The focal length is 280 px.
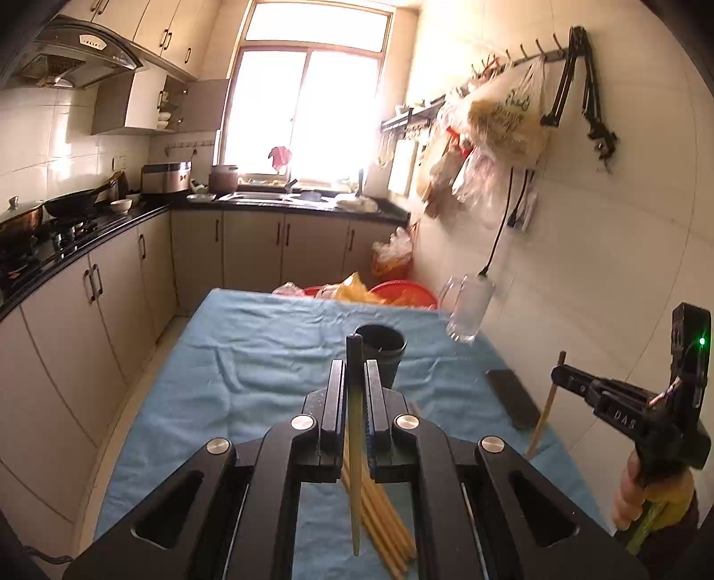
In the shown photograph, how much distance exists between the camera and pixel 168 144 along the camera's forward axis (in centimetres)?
151.2

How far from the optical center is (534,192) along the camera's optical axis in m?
0.612

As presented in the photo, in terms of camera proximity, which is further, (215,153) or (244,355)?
(215,153)

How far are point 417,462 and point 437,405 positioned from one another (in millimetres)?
416

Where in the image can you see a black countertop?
[89,232]

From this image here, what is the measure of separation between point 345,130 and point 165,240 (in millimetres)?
1490

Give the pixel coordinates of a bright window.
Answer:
(308, 107)

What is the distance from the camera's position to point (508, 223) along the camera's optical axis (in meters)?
0.706

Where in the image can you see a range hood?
(72, 58)

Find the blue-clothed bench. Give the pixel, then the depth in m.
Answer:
[250, 370], 0.428 m

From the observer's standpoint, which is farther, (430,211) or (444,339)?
(430,211)

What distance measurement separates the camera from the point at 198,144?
1.584 m

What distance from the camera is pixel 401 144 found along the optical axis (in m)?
1.615

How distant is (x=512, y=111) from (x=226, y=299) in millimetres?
850

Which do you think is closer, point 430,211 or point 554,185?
point 554,185

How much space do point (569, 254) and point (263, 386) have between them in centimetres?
71.4

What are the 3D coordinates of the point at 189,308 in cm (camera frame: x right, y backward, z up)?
(-112.6, -162.5, -7.3)

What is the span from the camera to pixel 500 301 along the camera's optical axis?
770mm

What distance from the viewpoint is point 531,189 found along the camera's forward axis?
62.1 cm

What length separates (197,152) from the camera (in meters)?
1.610

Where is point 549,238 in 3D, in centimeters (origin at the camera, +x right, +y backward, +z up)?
(50.6, -57.3, 15.2)
